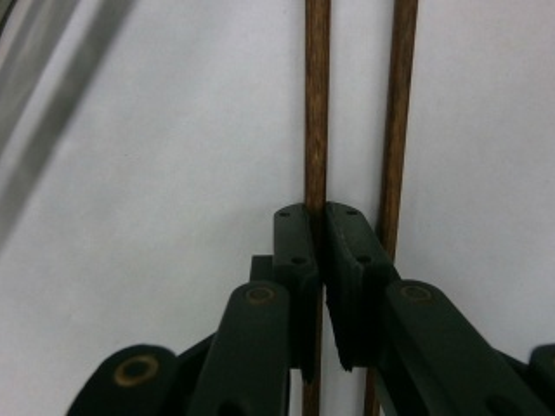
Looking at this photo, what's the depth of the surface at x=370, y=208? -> Approx. 10.6 centimetres.
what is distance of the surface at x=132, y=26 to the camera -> Approx. 10.0 centimetres.
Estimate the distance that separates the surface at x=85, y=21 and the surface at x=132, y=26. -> Approx. 1.3 centimetres.
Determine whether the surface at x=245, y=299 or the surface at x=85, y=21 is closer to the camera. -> The surface at x=245, y=299.
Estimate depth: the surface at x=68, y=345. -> Approx. 11.6 centimetres.
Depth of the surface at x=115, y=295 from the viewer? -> Approx. 11.2 centimetres.
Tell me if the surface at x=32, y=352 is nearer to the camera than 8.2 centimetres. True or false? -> False.
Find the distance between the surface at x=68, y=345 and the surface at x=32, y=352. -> Approx. 1.2 centimetres.
